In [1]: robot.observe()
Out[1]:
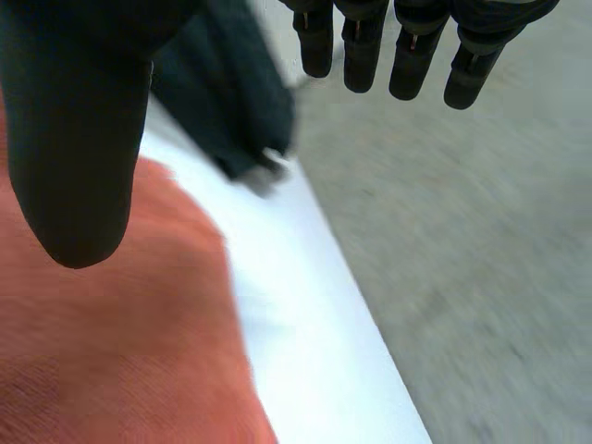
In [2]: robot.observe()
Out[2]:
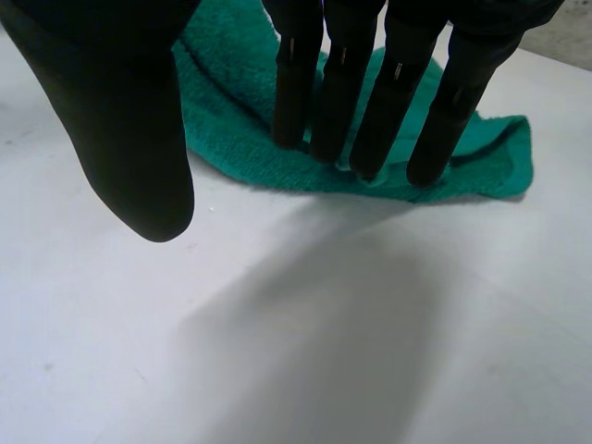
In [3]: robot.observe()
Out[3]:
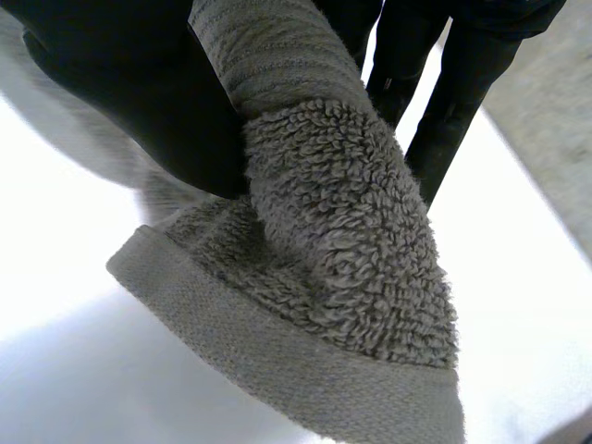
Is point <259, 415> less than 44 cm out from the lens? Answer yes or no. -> Yes.
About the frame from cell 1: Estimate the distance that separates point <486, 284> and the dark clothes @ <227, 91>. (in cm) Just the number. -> 46.7
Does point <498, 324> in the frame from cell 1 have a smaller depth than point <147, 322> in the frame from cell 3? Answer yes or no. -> No.
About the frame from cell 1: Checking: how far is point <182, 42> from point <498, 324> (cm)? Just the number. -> 56.6
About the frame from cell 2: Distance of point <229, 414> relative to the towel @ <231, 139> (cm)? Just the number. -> 14.8
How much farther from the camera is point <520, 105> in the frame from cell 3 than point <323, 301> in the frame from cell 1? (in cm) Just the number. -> 11.9
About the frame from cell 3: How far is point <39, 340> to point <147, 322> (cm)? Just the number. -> 4.9
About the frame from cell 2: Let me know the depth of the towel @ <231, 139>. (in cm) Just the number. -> 22.0
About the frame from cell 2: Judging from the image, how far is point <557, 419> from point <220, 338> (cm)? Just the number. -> 14.5
